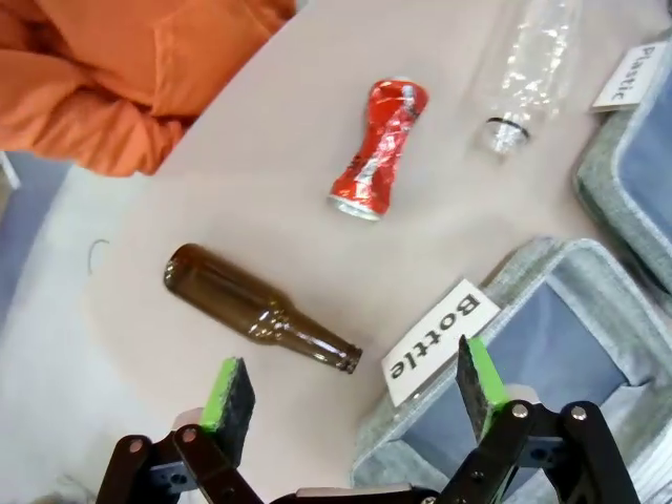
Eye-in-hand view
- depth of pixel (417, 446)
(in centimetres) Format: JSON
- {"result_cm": 34.0}
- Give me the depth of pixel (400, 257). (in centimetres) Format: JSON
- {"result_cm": 34.5}
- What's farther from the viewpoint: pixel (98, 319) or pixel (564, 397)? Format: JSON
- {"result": "pixel (98, 319)"}
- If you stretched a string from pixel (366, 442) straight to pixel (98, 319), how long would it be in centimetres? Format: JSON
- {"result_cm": 34.1}
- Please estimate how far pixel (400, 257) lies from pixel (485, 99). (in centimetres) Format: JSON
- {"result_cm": 17.9}
